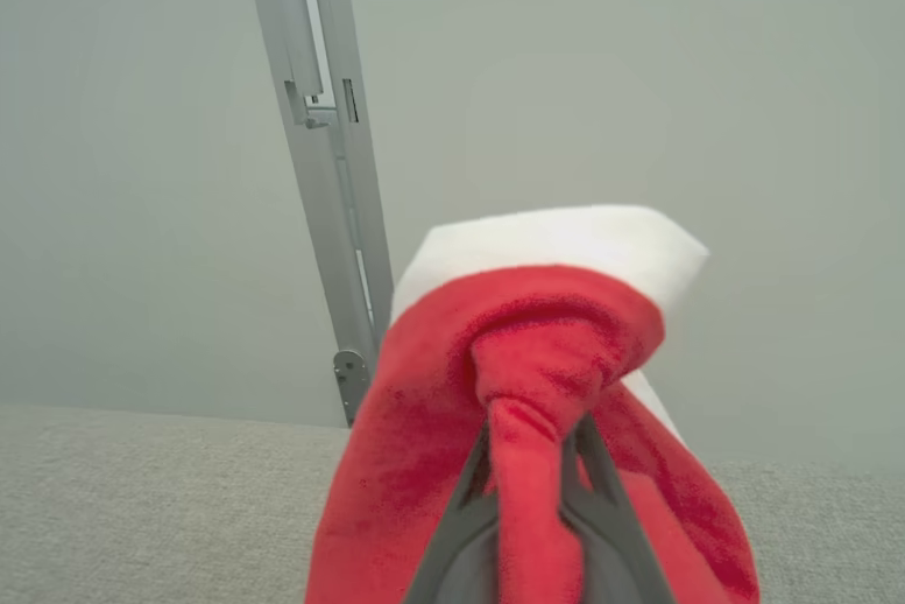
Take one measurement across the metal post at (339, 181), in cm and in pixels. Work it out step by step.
Physical size ≈ 7.8 cm
Edges: (299, 190), (376, 174)
Size in the image = sqrt((376 - 299)^2 + (190 - 174)^2) = 79 px
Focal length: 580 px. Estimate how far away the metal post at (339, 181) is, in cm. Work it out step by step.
Distance = focal length * physical size / size in the image = 580 * 7.8 / 79 = 57.3 cm
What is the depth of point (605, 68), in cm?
47.0
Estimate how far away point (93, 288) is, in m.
0.626
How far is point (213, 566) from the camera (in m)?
0.227
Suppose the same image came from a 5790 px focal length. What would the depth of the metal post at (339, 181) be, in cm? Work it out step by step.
Distance = focal length * physical size / size in the image = 5790 * 7.8 / 79 = 571.7 cm
